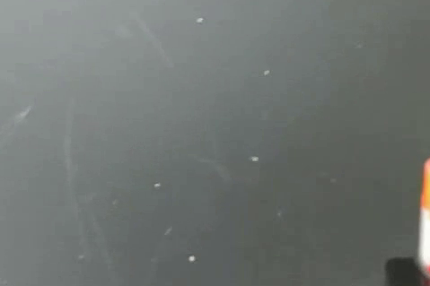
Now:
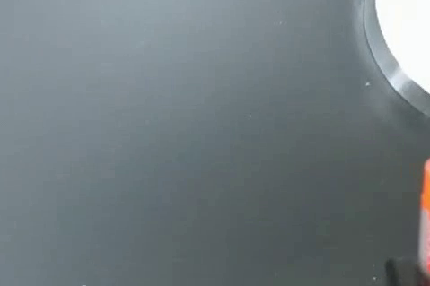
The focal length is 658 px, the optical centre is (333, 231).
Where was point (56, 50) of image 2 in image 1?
out of view
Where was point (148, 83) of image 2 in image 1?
out of view
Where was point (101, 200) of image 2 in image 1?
out of view
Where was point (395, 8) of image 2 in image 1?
out of view
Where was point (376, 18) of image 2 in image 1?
out of view
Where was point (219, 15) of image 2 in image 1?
out of view
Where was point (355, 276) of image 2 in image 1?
out of view
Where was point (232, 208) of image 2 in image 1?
out of view
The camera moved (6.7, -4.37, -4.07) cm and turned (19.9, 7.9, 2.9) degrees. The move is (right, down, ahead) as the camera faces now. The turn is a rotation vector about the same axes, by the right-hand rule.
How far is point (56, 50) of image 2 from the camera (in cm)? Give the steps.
Same point in image 1: out of view, so can't triangulate
Depth ≈ 36.1 cm
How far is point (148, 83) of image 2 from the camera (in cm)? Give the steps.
Same point in image 1: out of view, so can't triangulate
Depth ≈ 37.6 cm
